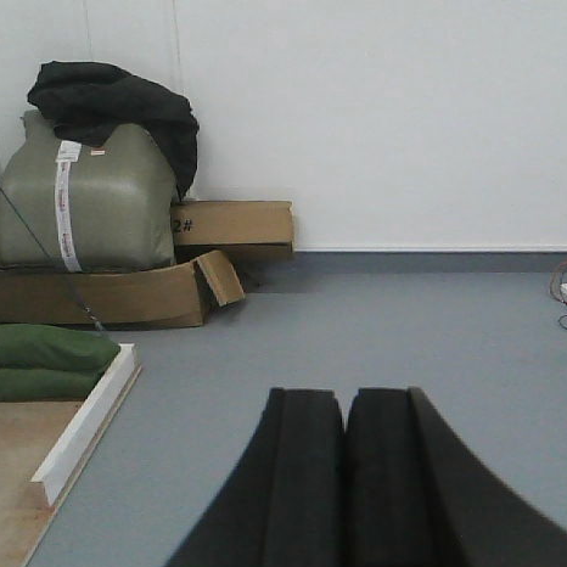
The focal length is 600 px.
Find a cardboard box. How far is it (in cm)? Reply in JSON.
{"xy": [250, 230], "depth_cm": 236.7}
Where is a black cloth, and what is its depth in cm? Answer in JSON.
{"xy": [86, 97], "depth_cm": 217.0}
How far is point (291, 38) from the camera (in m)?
2.385
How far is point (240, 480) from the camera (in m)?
0.103
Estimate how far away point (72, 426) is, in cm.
150.6
